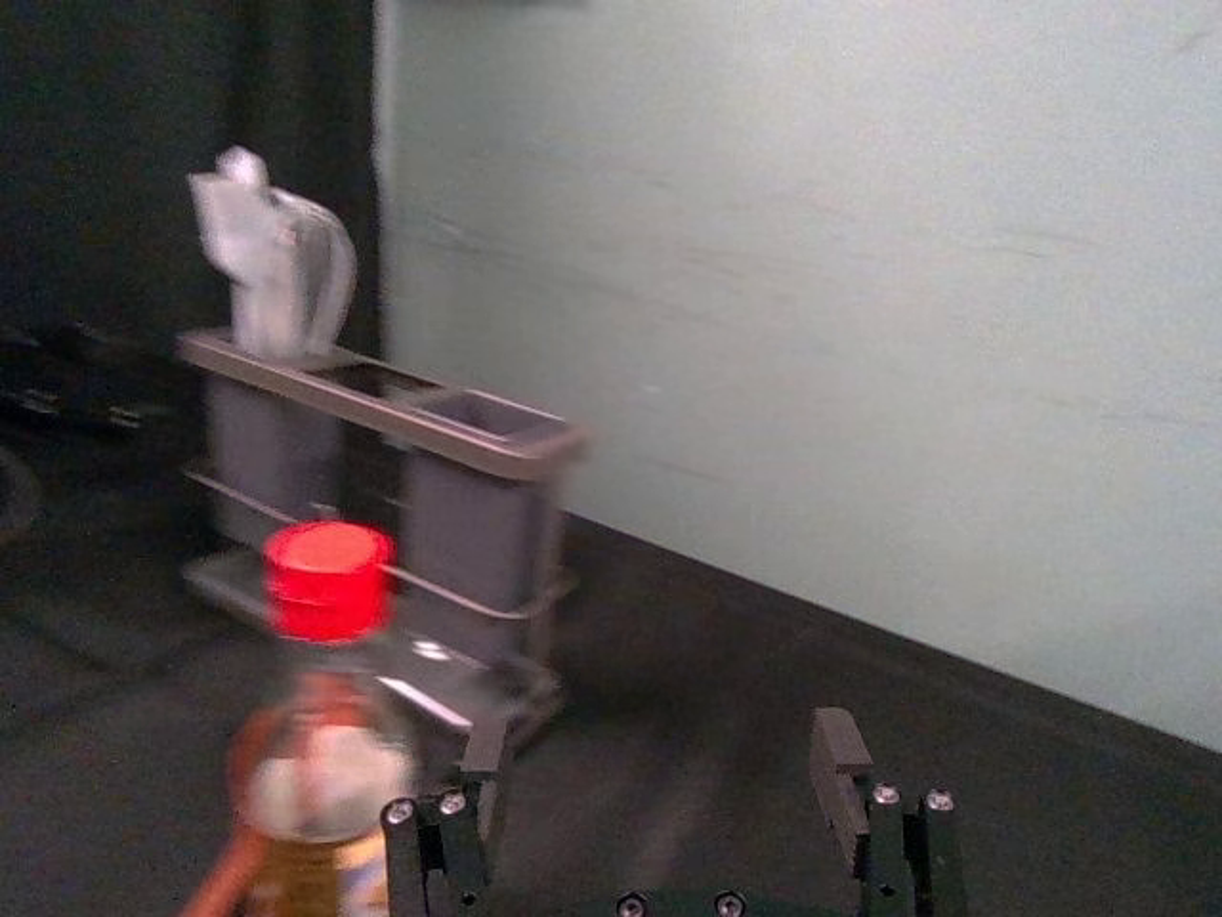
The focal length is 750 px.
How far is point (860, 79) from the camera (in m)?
0.71
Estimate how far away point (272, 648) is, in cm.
42.5
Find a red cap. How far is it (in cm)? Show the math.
Pixel: (329, 591)
Endpoints: (328, 522), (328, 640)
Size in the image = 640 - 522 = 118 px
Real size ≈ 3.2 cm
Distance from the camera = focal length × real size / size in the image = 750 × 3.2 / 118 = 20.3 cm
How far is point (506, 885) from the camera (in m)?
0.32
